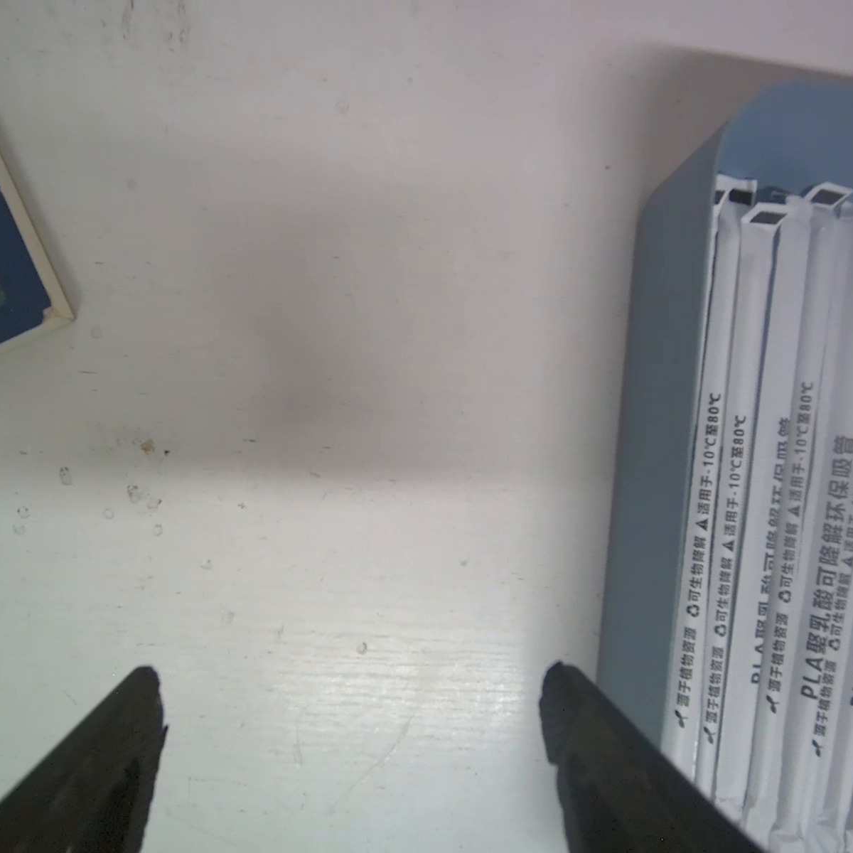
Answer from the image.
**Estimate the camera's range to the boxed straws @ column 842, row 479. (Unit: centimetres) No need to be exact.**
approximately 18 centimetres

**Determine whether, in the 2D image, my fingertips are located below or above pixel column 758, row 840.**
above

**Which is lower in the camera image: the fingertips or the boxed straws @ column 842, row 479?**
the fingertips

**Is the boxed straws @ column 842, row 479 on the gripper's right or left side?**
right

